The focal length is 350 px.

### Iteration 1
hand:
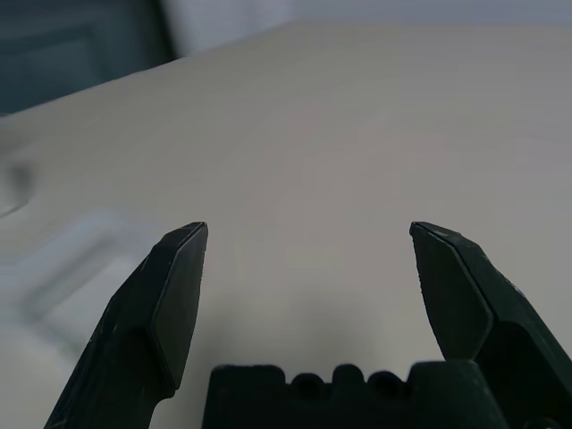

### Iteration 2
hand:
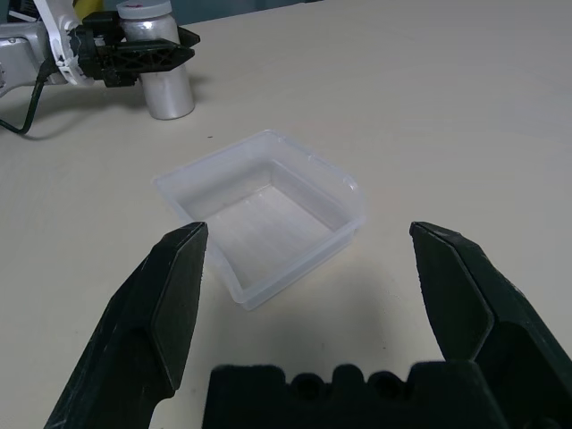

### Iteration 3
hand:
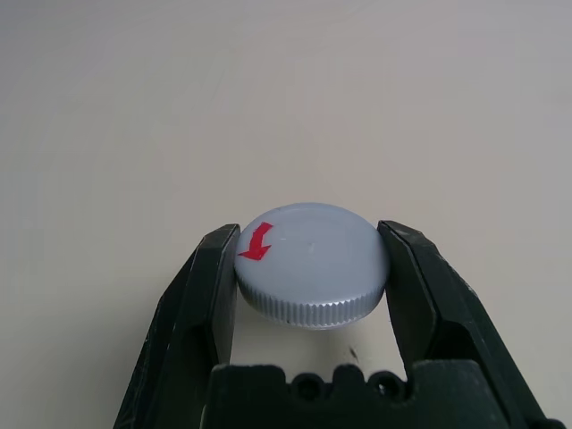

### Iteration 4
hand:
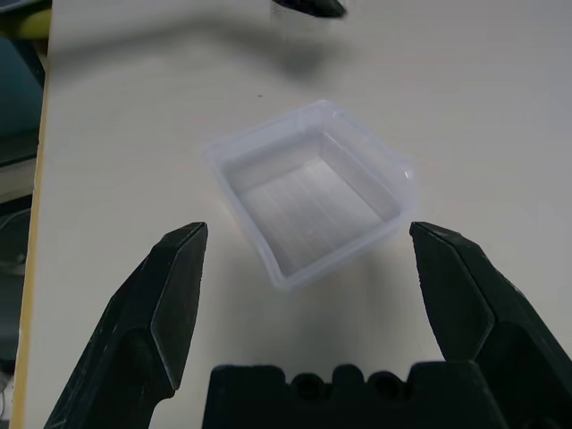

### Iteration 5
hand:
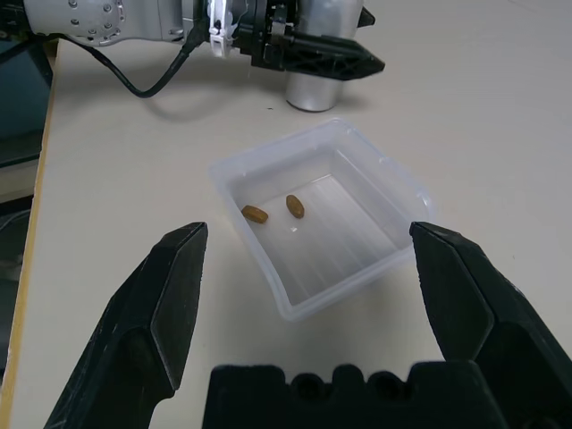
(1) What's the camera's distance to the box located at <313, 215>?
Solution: 9.4 inches.
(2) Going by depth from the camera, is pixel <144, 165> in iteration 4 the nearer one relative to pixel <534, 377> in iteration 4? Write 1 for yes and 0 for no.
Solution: 0
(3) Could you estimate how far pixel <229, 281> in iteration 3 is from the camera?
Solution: 4.0 inches.
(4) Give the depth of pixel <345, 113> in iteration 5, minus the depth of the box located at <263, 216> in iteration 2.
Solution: 2.2 inches.
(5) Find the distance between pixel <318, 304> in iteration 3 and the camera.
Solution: 3.7 inches.
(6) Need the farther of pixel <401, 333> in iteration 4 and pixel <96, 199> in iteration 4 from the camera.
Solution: Pixel <96, 199> in iteration 4.
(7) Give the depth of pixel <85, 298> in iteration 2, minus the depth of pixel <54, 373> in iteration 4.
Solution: 1.3 inches.
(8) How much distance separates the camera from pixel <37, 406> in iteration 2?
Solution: 6.7 inches.
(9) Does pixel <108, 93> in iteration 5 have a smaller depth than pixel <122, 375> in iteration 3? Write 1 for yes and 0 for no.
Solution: 0
